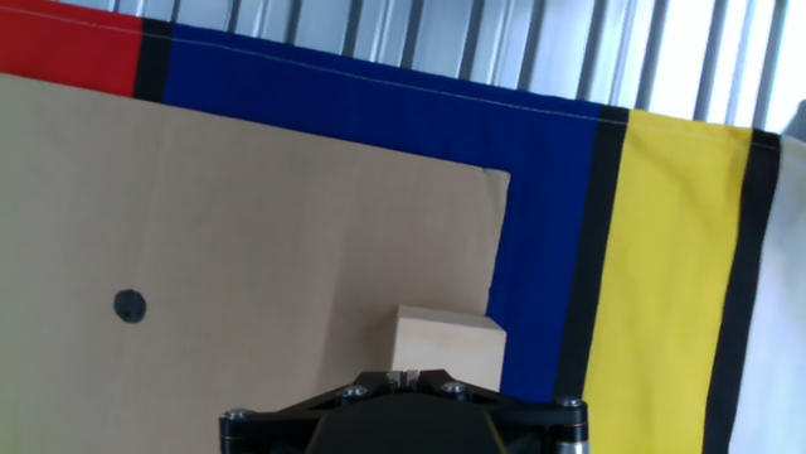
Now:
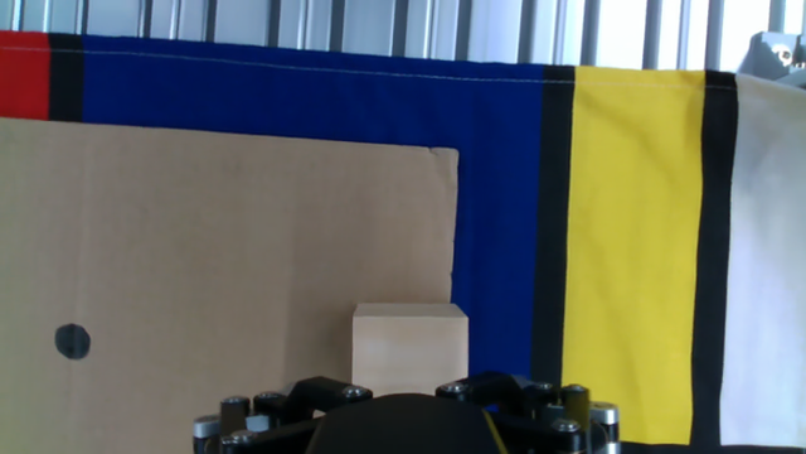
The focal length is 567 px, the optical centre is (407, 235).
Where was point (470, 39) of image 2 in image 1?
[533, 70]
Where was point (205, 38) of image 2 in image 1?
[286, 40]
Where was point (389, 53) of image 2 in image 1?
[456, 75]
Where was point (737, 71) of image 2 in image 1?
[782, 133]
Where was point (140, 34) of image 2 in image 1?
[226, 28]
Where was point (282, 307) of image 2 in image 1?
[327, 299]
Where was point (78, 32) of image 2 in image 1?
[169, 19]
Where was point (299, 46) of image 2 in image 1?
[372, 57]
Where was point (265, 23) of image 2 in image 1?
[344, 31]
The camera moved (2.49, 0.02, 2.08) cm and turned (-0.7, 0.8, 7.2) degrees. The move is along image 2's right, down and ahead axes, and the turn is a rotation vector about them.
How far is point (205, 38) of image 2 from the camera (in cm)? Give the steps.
Match in image 1: (286, 40)
Lens distortion: small
Without the rotation = (286, 40) rotated by (0.7, -0.8, -7.2) degrees = (253, 49)
Parallax in x = 253 − 205 = 48 px
Pixels from centre = 253 − 407 = -154 px
Depth = (focal length × move right − pixels from centre × move ahead) / parallax = (567 × 2.49 − (-154) × 2.08) / 48 = (1411.83 − (-320.32)) / 48 = 1732.15 / 48 = 36.1 cm
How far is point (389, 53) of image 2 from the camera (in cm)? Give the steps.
Match in image 1: (456, 75)
Lens distortion: small
Without the rotation = (456, 75) rotated by (0.7, -0.8, -7.2) degrees = (427, 63)
Parallax in x = 427 − 389 = 38 px
Pixels from centre = 427 − 407 = 20 px
Depth = (focal length × move right − pixels from centre × move ahead) / parallax = (567 × 2.49 − 20 × 2.08) / 38 = (1411.83 − 41.6) / 38 = 1370.23 / 38 = 36.1 cm
